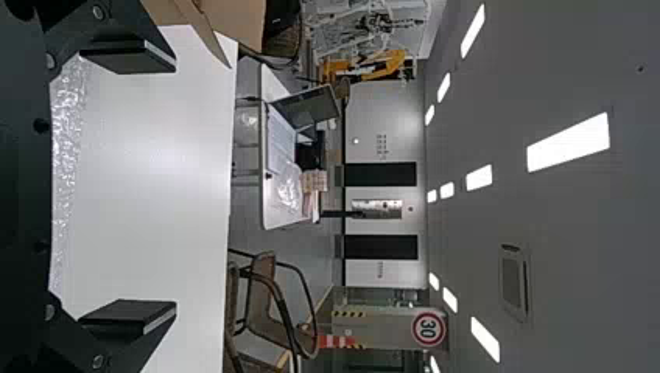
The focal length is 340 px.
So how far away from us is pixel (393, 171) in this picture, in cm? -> 935.3 centimeters
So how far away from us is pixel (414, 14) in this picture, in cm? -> 627.7 centimeters
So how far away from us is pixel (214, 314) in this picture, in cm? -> 58.3 centimeters
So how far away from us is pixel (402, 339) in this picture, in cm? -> 764.0 centimeters
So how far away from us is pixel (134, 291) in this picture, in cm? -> 39.7 centimeters
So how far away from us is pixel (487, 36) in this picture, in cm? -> 484.1 centimeters
